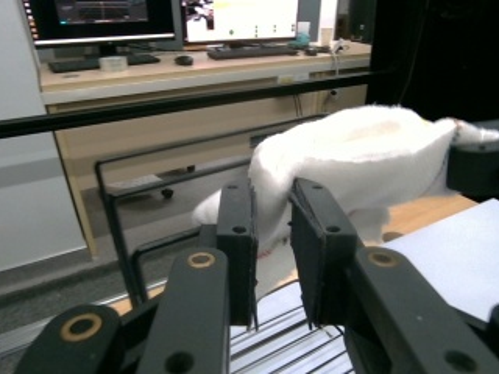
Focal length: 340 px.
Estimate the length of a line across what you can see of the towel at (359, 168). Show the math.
Physical size: about 4.8 cm
Opposite edges: (335, 114), (384, 224)
Size in the image = sqrt((384 - 335)^2 + (224 - 114)^2) = 120 px
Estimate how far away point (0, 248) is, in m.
1.251
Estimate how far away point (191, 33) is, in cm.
162.2
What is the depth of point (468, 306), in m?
0.439
